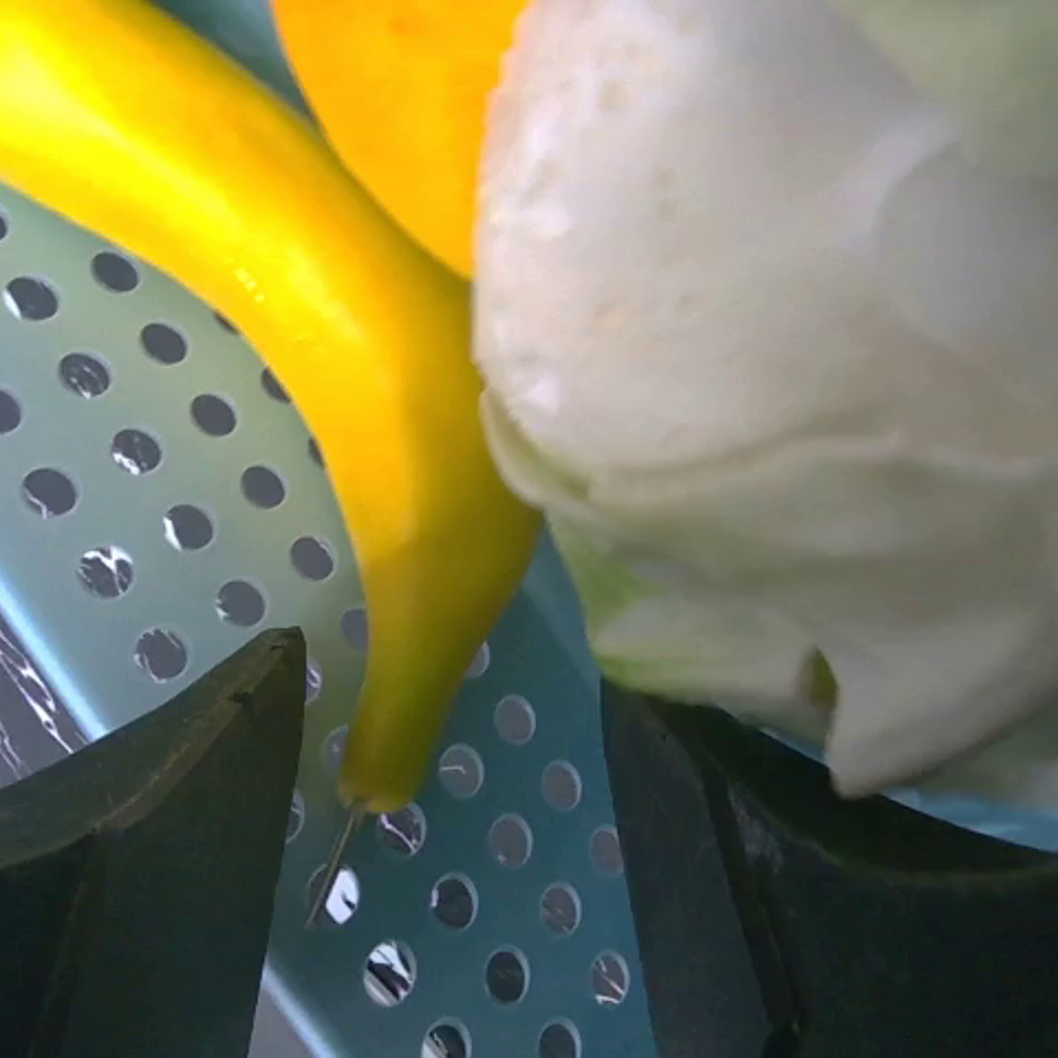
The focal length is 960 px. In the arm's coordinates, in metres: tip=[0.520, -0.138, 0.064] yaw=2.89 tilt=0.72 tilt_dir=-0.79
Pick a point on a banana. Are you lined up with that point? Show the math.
Banana: at (274, 287)
Spot straight below the gripper: (448, 651)
Error right in the picture ≈ -0.020 m
Error up in the picture ≈ 0.056 m
Picture right, in the arm's axes = (cos(yaw), sin(yaw)) = (cos(2.89), sin(2.89)) = (-0.969, 0.249)
Picture up, in the arm's axes = (-sin(yaw), cos(yaw)) = (-0.249, -0.969)
Move = error right * picture right + error up * picture up = -0.020 * (-0.969, 0.249) + 0.056 * (-0.249, -0.969) = (0.005, -0.059) m
New position = tip + move = (0.520, -0.138) + (0.005, -0.059) = (0.525, -0.197) m
Distance to move = sqrt(0.005^2 + (-0.059)^2) = 0.059 m
Lined up (within 0.02 m)? 0.059 >= 0.02, so no
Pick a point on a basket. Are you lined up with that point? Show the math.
Basket: at (54, 463)
Spot straight below the gripper: (448, 651)
Error right in the picture ≈ -0.048 m
Error up in the picture ≈ 0.030 m
Picture right, in the arm's axes = (cos(yaw), sin(yaw)) = (cos(2.89), sin(2.89)) = (-0.969, 0.249)
Picture up, in the arm's axes = (-sin(yaw), cos(yaw)) = (-0.249, -0.969)
Move = error right * picture right + error up * picture up = -0.048 * (-0.969, 0.249) + 0.030 * (-0.249, -0.969) = (0.039, -0.041) m
New position = tip + move = (0.520, -0.138) + (0.039, -0.041) = (0.559, -0.179) m
Distance to move = sqrt(0.039^2 + (-0.041)^2) = 0.057 m
Lined up (within 0.02 m)? 0.057 >= 0.02, so no
